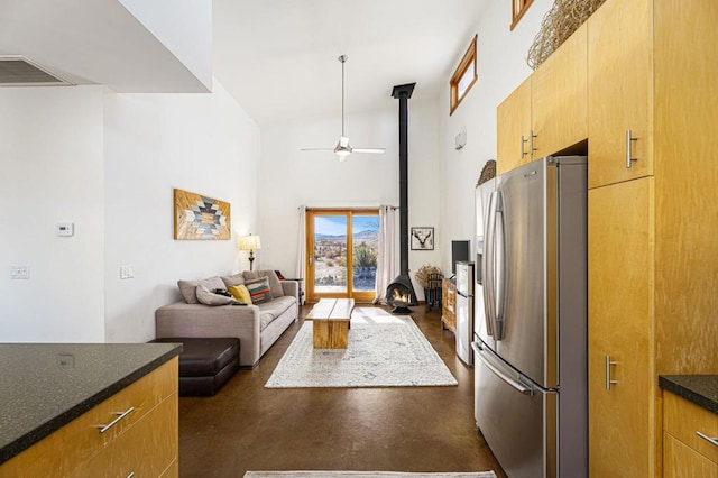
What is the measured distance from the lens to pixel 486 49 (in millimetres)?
4656

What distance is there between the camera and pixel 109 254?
9.88ft

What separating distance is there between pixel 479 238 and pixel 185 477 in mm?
2404

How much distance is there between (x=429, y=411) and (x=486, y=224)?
1.59 meters

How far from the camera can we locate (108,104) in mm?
3020

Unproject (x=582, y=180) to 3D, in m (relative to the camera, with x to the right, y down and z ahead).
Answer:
(1.02, -0.27, 1.61)

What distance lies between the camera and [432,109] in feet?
24.4

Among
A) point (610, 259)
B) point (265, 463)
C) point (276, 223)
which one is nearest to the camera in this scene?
point (610, 259)

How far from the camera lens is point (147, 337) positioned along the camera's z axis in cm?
352

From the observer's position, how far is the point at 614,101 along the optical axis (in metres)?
1.37

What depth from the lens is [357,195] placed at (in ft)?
24.2

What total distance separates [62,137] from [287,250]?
185 inches

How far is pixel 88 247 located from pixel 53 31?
1.62 m

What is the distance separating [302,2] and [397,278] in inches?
182

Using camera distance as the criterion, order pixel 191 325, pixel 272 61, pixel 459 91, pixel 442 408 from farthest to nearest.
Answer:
pixel 459 91 > pixel 272 61 > pixel 191 325 > pixel 442 408

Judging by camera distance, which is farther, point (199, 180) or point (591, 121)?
point (199, 180)

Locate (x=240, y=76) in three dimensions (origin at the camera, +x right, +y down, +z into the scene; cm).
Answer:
(-168, -231, 501)

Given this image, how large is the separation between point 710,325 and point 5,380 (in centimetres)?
230

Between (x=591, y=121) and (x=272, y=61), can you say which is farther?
(x=272, y=61)

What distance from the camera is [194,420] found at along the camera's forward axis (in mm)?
2688

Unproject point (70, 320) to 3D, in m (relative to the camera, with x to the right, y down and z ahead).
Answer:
(-2.40, 0.68, 2.92)

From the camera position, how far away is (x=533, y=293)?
5.58 feet

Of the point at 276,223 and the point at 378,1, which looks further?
the point at 276,223
